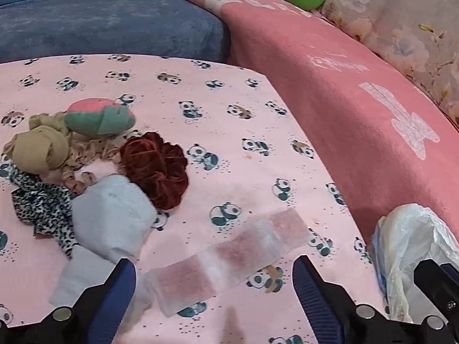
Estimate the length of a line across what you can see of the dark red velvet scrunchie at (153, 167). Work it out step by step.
Physical size ≈ 6.8 cm
Edges: (130, 137), (183, 193)
Apparent size = √((183 - 130)² + (193 - 137)²) = 77 px
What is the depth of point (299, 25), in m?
0.649
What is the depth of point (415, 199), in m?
0.374
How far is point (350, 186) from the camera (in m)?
0.482
